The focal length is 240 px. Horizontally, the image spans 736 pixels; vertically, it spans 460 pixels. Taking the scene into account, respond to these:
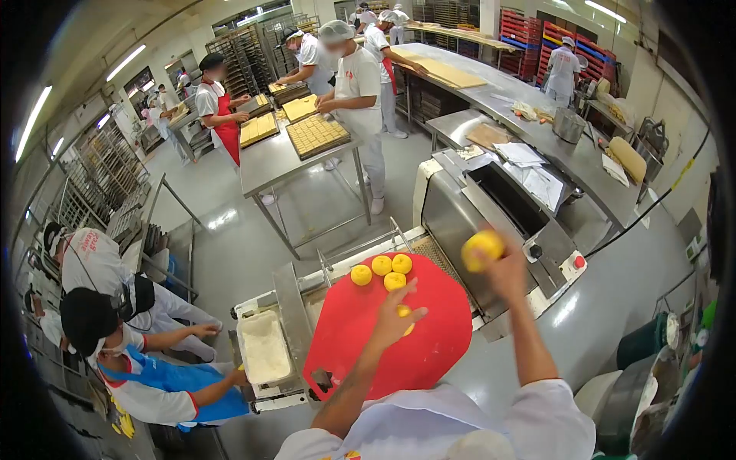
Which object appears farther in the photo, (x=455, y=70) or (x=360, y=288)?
(x=455, y=70)

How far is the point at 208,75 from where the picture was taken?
4.274ft

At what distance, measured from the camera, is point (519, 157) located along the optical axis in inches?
42.68

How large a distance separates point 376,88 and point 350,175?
89.6 cm

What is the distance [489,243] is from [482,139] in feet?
3.704

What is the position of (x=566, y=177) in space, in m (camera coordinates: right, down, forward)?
(1.180, -0.277, 0.991)

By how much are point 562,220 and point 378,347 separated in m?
2.061

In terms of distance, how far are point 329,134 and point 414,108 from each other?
1.359 m

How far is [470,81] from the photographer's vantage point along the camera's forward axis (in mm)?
1520

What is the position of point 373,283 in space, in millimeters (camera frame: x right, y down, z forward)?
(21, 165, 650)

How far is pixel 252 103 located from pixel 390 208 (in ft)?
5.066

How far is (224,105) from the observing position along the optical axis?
147.2 cm

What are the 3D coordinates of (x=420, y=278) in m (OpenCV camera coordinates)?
(0.145, 0.145, 0.616)

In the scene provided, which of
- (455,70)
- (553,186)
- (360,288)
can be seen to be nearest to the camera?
(360,288)

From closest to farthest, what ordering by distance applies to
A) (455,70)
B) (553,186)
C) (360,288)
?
(360,288), (553,186), (455,70)

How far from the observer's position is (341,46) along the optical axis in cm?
110.7

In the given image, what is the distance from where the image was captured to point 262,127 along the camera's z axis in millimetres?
1493

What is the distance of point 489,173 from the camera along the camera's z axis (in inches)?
26.98

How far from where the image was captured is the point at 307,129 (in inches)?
52.71

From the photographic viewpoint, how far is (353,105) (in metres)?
1.315

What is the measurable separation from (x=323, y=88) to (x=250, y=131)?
802 millimetres
